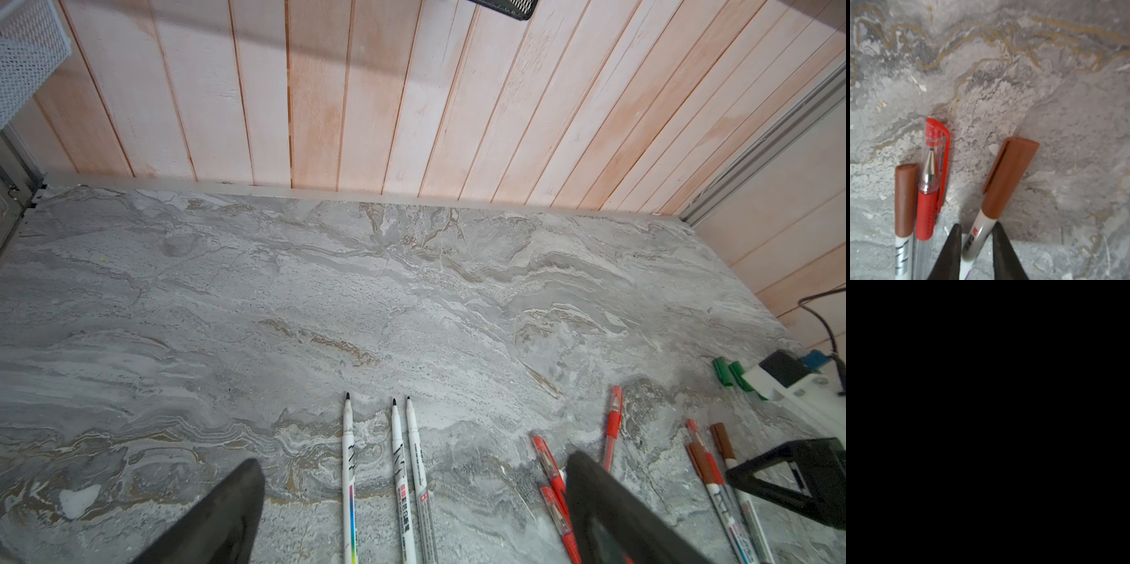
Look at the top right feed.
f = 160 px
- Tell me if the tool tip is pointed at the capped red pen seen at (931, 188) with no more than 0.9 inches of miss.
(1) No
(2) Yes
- (1) No
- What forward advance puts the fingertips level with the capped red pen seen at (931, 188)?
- 6 millimeters.
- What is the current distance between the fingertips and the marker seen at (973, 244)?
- 22 millimeters.
